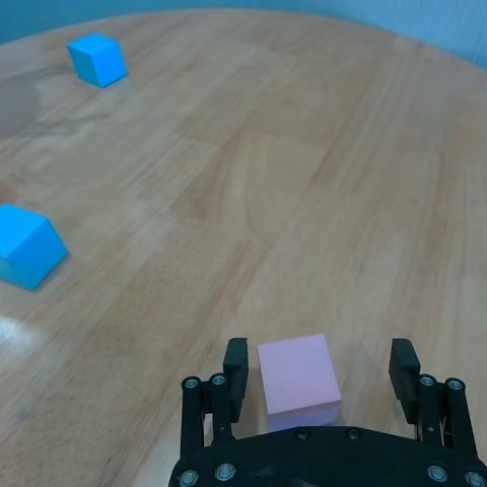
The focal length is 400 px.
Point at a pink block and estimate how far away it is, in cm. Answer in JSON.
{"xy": [299, 379], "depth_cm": 16.2}
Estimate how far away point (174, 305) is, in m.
0.216
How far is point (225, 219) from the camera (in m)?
0.259
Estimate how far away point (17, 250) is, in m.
0.200
